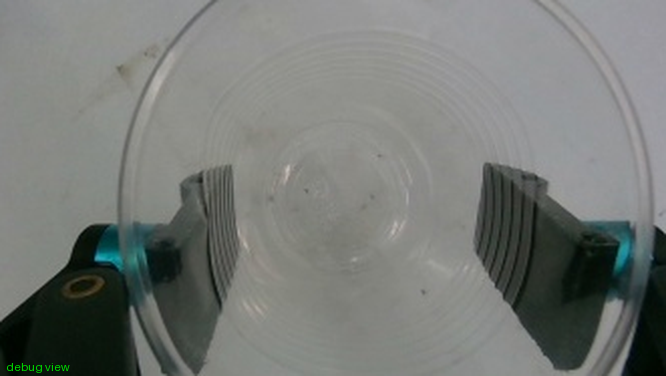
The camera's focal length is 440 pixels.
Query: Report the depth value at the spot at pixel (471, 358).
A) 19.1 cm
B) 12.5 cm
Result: A
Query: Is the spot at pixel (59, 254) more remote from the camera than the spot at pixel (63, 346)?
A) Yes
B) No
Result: A
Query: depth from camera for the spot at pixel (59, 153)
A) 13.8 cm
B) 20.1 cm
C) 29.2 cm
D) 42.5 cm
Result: B
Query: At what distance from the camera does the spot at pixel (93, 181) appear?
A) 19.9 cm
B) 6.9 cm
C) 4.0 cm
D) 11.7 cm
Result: A
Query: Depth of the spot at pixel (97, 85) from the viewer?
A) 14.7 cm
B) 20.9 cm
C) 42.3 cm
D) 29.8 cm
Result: B
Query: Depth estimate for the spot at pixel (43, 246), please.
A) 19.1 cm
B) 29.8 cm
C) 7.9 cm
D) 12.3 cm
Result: A
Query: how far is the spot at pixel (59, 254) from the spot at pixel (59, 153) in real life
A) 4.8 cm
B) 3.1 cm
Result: A
